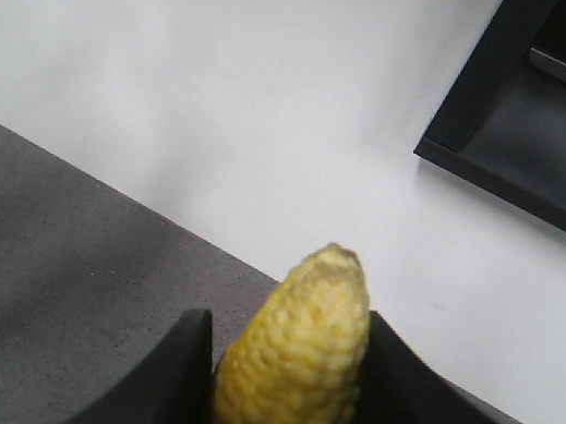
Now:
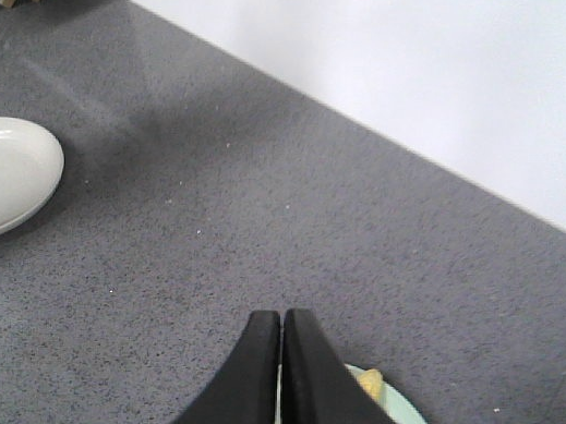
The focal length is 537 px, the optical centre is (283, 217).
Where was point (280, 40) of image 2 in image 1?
[54, 118]
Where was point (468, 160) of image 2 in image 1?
[226, 236]
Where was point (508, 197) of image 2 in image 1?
[259, 267]
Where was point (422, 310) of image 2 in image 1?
hidden
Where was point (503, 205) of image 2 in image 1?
[254, 273]
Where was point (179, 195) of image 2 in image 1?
out of view
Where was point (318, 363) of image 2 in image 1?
on the gripper
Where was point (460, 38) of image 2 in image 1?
[213, 139]
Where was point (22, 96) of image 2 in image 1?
out of view
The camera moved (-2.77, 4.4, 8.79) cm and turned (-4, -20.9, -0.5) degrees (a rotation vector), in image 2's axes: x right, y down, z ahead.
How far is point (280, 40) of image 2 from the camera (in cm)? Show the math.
Same point in image 1: (54, 118)
Lens distortion: small
With the camera's turn undone = (54, 118) rotated by (4, 20.9, 0.5) degrees = (262, 87)
Disparity in y = 87 − 40 = 47 px
Pixels from centre = 87 − 217 = -130 px
Depth = (focal length × move down − pixels from centre × move ahead) ÷ disparity = (537 × 4.4 − (-130) × 8.79) ÷ 47 = (2362.8 − (-1142.7)) ÷ 47 = 3505.5 ÷ 47 = 74.6 cm
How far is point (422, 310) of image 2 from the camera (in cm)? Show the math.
Same point in image 1: hidden, so can't triangulate
Depth by eye ≈ 54.8 cm
